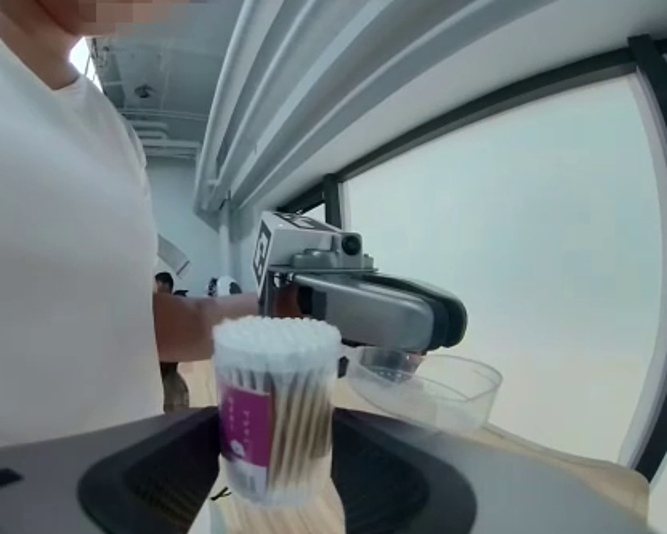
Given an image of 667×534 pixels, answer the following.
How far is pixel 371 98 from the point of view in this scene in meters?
0.925

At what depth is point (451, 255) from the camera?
3.470 ft

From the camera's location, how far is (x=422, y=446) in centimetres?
6.0

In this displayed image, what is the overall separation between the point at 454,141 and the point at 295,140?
0.947 metres

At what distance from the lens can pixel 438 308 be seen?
0.349 feet

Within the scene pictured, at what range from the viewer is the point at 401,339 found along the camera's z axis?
0.358ft

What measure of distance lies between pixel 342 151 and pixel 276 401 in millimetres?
1417

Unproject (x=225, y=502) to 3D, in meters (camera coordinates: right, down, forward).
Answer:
(-0.169, 0.414, 0.278)

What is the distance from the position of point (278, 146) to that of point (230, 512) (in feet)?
6.184

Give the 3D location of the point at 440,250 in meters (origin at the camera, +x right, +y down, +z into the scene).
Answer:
(0.489, -0.078, 1.107)

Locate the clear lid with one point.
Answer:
(433, 388)

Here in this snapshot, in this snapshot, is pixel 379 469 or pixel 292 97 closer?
pixel 379 469

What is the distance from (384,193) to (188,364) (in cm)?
134.2

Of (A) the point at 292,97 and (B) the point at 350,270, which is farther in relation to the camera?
(A) the point at 292,97

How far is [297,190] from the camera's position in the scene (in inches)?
75.67

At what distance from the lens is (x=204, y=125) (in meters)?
2.430

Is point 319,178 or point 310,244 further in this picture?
point 319,178

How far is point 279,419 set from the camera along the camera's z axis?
0.235ft
